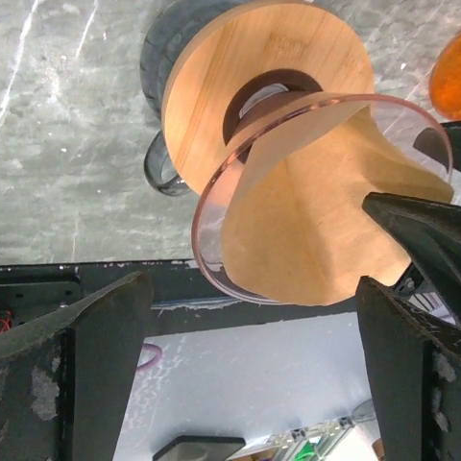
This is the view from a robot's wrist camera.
TCP lateral offset to the round wooden collar at <280, 38>: 1.0cm right
TCP lateral offset to the brown paper coffee filter at <303, 240>: 2.1cm right
remaining stroke from the fingertips to the round wooden collar at <280, 38>: 11.5cm
end effector advance needed to reach the brown paper coffee filter at <303, 240>: 3.5cm
